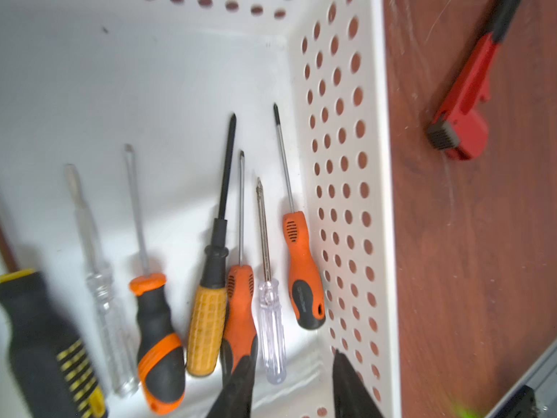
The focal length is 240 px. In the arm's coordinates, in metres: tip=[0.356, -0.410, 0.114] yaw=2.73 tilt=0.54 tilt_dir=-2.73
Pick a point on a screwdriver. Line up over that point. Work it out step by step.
Screwdriver: at (161, 354)
Spot straight below the gripper: (249, 291)
Error right in the image ≈ -0.055 m
Error up in the image ≈ -0.027 m
Image right, in the arm's axes = (cos(yaw), sin(yaw)) = (cos(2.73), sin(2.73)) = (-0.916, 0.400)
Image up, in the arm's axes = (-sin(yaw), cos(yaw)) = (-0.400, -0.916)
Move = error right * image right + error up * image up = -0.055 * (-0.916, 0.400) + (-0.027) * (-0.400, -0.916) = (0.061, 0.003) m
New position = tip + move = (0.356, -0.410) + (0.061, 0.003) = (0.417, -0.407) m
Length of the move = sqrt(0.061^2 + 0.003^2) = 0.061 m
Lined up before the move (within 0.02 m)? 0.061 >= 0.02, so no
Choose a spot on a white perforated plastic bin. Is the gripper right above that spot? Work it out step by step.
White perforated plastic bin: at (79, 77)
Spot straight below the gripper: (249, 291)
Error right in the image ≈ -0.089 m
Error up in the image ≈ 0.122 m
Image right, in the arm's axes = (cos(yaw), sin(yaw)) = (cos(2.73), sin(2.73)) = (-0.916, 0.400)
Image up, in the arm's axes = (-sin(yaw), cos(yaw)) = (-0.400, -0.916)
Move = error right * image right + error up * image up = -0.089 * (-0.916, 0.400) + 0.122 * (-0.400, -0.916) = (0.033, -0.147) m
New position = tip + move = (0.356, -0.410) + (0.033, -0.147) = (0.389, -0.557) m
Length of the move = sqrt(0.033^2 + (-0.147)^2) = 0.151 m
Lined up (within 0.02 m)? 0.151 >= 0.02, so no
